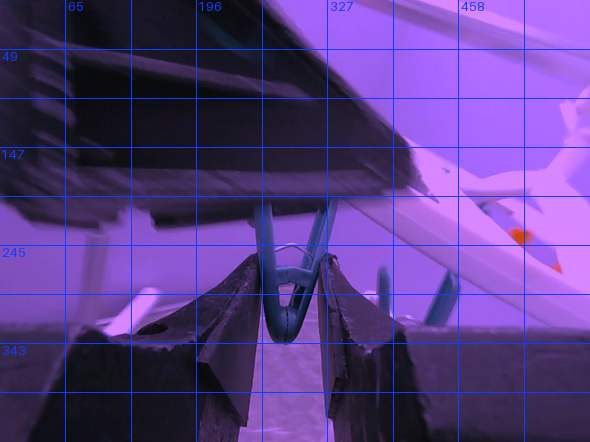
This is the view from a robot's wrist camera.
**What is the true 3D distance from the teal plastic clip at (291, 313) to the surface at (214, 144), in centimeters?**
7.4 centimetres.

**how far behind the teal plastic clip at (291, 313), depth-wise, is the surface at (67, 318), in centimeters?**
47.2 centimetres.

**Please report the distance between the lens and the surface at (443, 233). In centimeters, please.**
12.4 centimetres.

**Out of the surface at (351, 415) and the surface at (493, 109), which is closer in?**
The surface at (351, 415).

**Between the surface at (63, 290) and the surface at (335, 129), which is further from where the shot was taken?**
The surface at (63, 290).

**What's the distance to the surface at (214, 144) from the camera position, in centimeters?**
7.9 centimetres.

